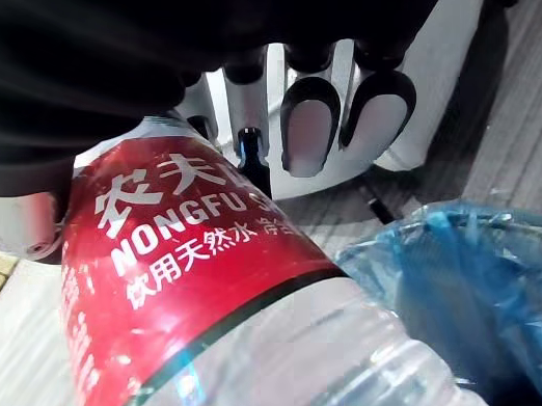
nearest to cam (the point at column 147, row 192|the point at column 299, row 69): The point at column 147, row 192.
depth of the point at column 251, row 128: 120 millimetres.
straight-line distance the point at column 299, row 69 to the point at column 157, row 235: 69 millimetres.
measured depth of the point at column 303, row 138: 112 millimetres.
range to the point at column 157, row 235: 66 millimetres.
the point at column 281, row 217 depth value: 78 millimetres.
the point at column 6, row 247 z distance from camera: 86 millimetres.
